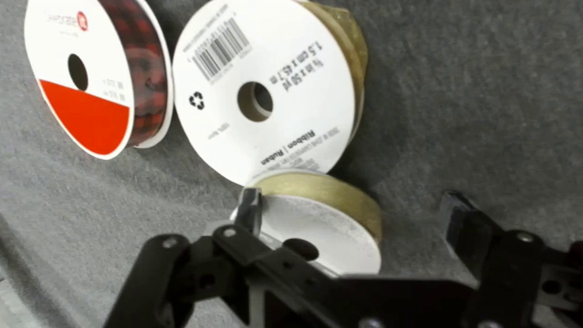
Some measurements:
From the camera, how far is the barcoded white spool @ [292, 54]? Give it in millimeters. Answer in JSON.
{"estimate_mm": 141}

From the camera, how far is the reddish-rimmed spool @ [90, 77]? Give it in millimeters. Answer in JSON.
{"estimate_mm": 167}

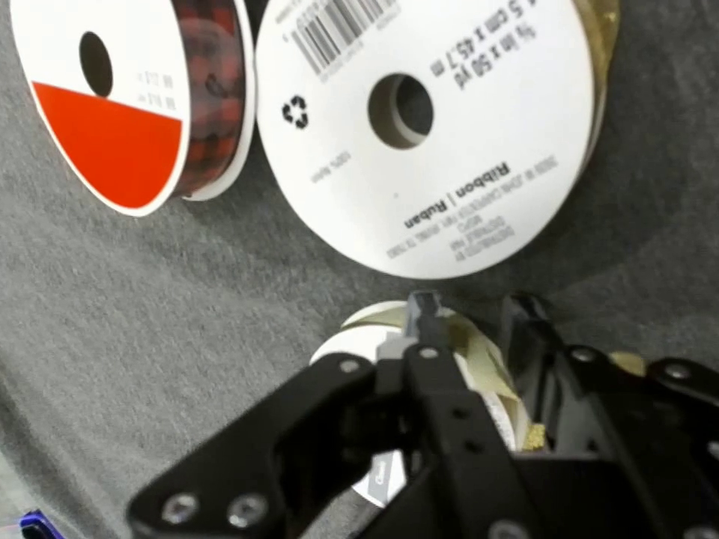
From the camera, how far is the red-and-white plaid roll @ [129, 141]? Give it in millimeters. Answer in JSON.
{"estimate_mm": 171}

From the camera, how far is the barcode @ [341, 32]? Give it in millimeters. Answer in JSON.
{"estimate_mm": 140}

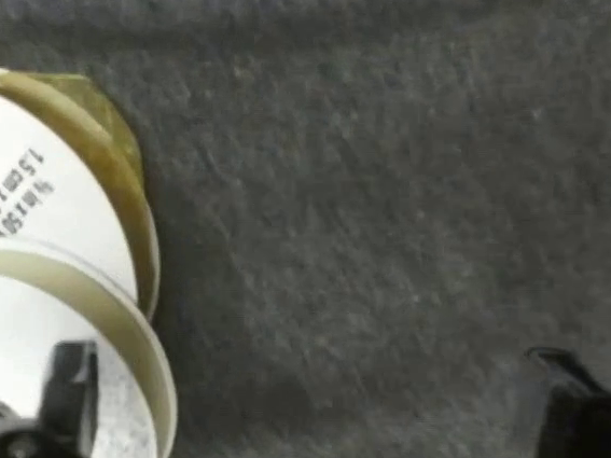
From the camera, how far is the top ribbon roll @ [17, 318]? Give it in millimeters. Answer in JSON.
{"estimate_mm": 153}

From the camera, how far is the spot at pixel [396, 98]? Give it in millimeters. Answer in JSON.
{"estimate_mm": 175}

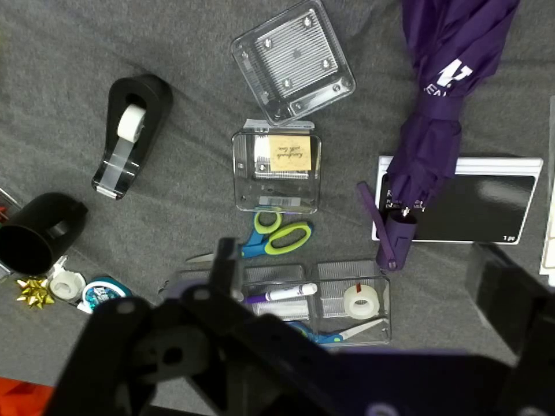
From the camera, how far is the spot at pixel [548, 297]? Give it in millimeters. Answer in JSON.
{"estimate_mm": 123}

From the camera, how far is the spot at pixel [58, 372]? Give it in millimeters. Answer in JSON.
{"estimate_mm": 822}

